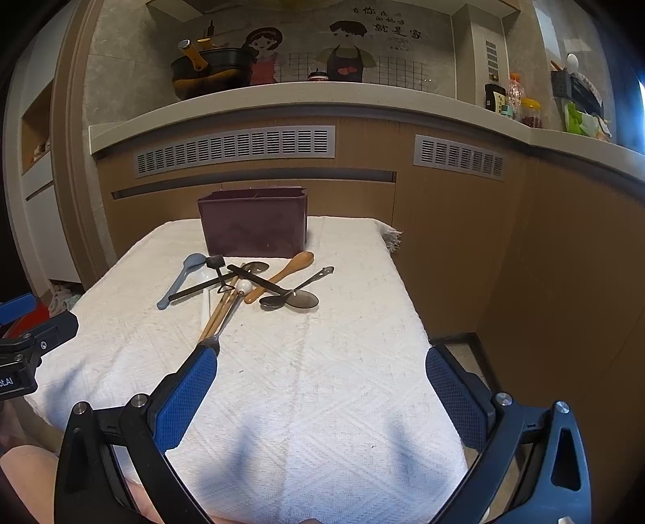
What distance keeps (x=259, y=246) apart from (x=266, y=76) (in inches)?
37.00

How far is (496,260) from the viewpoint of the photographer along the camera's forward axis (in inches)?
24.81

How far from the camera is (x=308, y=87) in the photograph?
42.3cm

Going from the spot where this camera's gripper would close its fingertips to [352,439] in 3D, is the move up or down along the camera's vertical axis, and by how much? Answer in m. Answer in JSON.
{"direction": "down", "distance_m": 0.089}

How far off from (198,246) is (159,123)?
0.376m

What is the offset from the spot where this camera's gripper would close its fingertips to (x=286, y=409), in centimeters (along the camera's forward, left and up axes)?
(5.0, 2.9, -7.4)

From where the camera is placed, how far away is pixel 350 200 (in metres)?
0.576

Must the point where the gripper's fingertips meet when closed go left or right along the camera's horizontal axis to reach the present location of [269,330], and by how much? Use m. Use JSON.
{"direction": "left", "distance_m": 0.057}

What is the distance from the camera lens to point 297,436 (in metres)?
0.158

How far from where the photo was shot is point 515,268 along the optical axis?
22.83 inches

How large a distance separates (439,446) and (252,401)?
0.157 meters

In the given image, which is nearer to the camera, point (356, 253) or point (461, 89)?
point (356, 253)

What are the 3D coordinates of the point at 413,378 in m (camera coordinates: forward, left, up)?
(0.204, -0.085, -0.097)

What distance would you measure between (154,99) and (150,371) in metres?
1.132

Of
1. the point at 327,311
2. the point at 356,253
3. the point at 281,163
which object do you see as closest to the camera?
the point at 327,311

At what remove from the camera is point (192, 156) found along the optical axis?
522mm

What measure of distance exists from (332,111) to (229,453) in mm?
605

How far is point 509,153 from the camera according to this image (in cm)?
46.8

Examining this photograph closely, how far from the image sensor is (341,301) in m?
0.307

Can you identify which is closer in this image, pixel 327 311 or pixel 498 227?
pixel 327 311

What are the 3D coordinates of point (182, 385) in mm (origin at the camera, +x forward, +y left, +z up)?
(75, 52, -41)

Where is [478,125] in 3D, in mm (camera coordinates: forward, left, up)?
(428, -378, 356)

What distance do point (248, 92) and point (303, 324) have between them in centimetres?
50.5

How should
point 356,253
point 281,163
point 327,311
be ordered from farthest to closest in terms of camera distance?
point 281,163 → point 356,253 → point 327,311

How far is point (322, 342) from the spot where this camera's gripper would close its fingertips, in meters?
0.122

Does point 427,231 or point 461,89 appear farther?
point 461,89

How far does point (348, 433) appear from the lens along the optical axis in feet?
0.529
